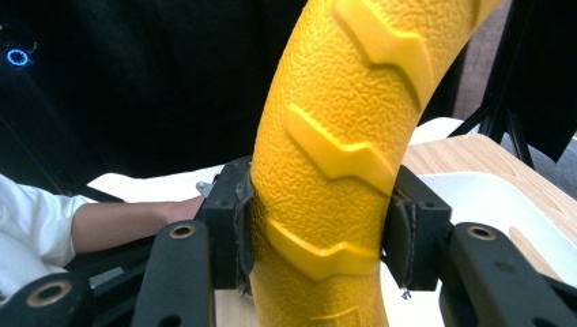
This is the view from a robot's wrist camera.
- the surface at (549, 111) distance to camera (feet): 4.1
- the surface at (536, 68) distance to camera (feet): 4.1
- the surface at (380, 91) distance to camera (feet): 0.2
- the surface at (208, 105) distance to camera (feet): 4.2
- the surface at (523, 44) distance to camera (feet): 3.9
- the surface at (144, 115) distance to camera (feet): 4.2
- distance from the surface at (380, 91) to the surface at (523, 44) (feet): 5.1
